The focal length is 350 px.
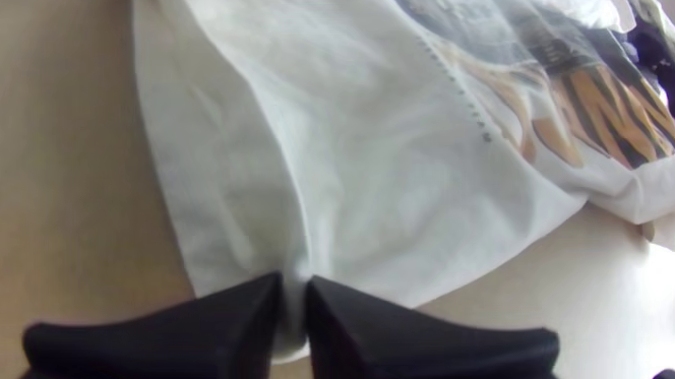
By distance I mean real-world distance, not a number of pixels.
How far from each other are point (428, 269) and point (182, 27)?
153 millimetres

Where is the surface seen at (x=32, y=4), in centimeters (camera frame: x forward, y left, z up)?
(13.9, 19.4, 12.5)

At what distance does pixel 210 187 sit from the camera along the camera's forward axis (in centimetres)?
12.1

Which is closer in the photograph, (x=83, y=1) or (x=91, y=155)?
(x=91, y=155)

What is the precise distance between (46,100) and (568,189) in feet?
0.944

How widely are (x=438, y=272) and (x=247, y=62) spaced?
131 mm

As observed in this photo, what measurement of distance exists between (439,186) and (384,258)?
4.1 centimetres

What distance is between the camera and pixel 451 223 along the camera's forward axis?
0.144 metres

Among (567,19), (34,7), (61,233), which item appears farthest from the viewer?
(567,19)

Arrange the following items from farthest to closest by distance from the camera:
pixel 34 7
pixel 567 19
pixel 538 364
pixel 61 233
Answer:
pixel 567 19
pixel 34 7
pixel 61 233
pixel 538 364

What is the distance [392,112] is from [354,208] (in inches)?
2.11

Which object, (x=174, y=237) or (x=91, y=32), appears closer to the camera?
(x=174, y=237)

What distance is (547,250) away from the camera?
181 mm

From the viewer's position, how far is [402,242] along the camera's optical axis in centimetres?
13.9

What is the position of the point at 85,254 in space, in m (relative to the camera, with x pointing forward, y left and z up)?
(0.106, 0.094, -0.025)

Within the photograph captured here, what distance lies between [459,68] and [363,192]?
11.9 cm

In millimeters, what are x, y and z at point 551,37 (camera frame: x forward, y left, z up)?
(267, -209, 142)

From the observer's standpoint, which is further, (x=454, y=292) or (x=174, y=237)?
(x=454, y=292)

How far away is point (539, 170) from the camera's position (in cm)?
17.7

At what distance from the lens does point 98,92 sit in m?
0.133

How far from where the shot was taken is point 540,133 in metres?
0.186

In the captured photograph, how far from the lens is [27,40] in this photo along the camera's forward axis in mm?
129

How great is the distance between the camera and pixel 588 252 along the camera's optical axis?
196 millimetres
